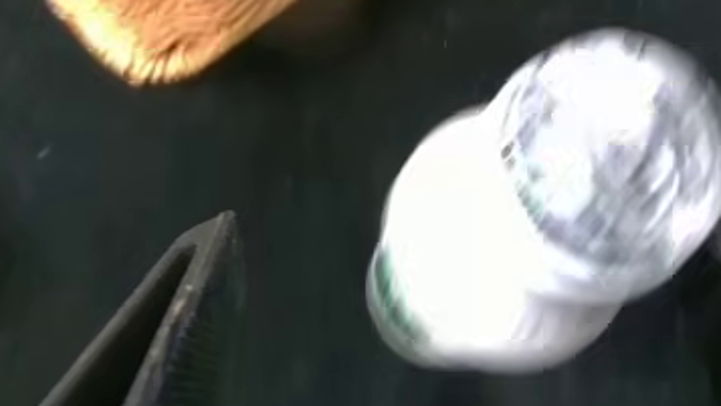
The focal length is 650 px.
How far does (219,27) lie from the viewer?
231 millimetres

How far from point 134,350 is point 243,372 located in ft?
0.403

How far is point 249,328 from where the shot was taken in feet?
0.697

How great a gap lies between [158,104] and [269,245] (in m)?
0.063

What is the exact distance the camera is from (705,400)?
210 millimetres

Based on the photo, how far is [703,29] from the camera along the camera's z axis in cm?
25.1

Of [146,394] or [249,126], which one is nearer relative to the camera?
[146,394]

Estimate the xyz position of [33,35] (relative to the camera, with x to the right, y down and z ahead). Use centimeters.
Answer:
(-11.3, -5.8, 23.7)

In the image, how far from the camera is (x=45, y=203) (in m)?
0.221

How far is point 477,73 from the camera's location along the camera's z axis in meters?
0.241

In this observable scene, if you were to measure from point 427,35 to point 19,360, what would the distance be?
17.6 centimetres

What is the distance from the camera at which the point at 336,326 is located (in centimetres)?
21.4

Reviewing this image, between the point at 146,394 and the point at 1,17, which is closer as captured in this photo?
the point at 146,394

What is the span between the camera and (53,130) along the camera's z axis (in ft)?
0.749

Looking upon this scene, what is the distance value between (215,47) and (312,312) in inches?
3.89

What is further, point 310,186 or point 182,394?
point 310,186

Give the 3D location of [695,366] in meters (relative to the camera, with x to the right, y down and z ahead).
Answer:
(0.115, 0.056, 0.214)
